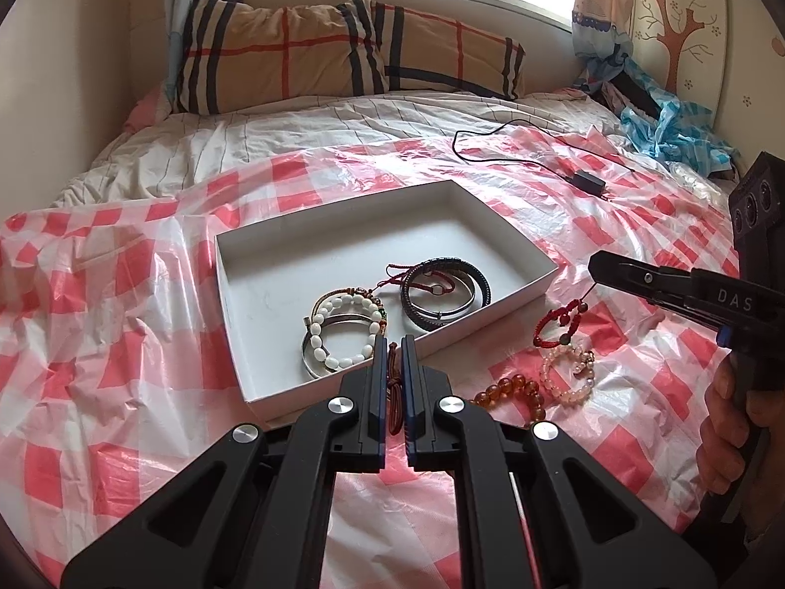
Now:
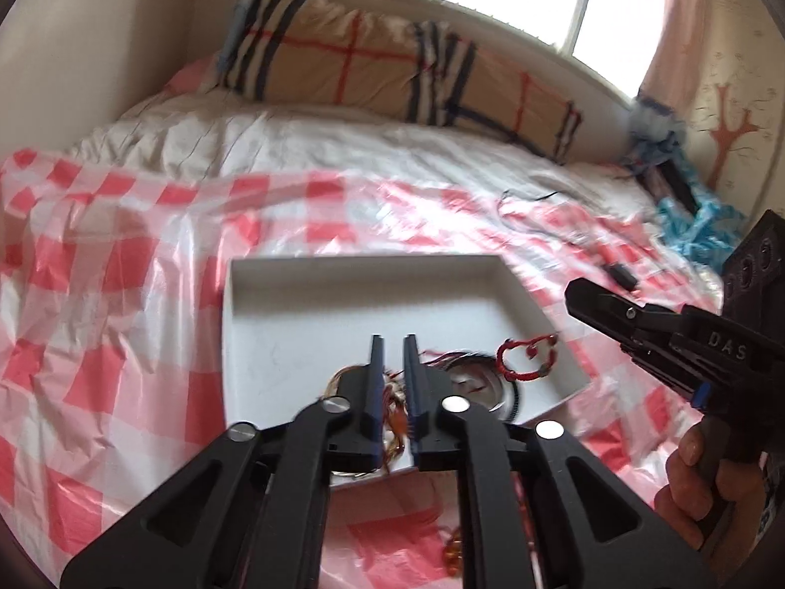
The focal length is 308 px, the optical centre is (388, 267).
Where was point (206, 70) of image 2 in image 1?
[158, 100]
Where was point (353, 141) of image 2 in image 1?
[307, 125]
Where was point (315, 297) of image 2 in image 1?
[293, 249]
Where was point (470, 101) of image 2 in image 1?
[409, 61]
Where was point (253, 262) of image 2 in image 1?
[234, 233]
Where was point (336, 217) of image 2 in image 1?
[302, 187]
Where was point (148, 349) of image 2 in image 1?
[162, 324]
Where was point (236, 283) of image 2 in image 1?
[224, 255]
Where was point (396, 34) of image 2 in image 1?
[324, 18]
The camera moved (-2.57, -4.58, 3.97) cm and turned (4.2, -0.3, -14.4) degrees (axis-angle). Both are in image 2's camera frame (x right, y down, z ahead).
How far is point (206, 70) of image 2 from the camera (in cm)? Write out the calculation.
In image 1: (158, 100)
Lens distortion: too large to triangulate
Depth ~ 61.4 cm
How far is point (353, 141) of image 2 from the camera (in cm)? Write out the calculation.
In image 1: (307, 125)
Lens distortion: too large to triangulate
Depth ~ 63.4 cm
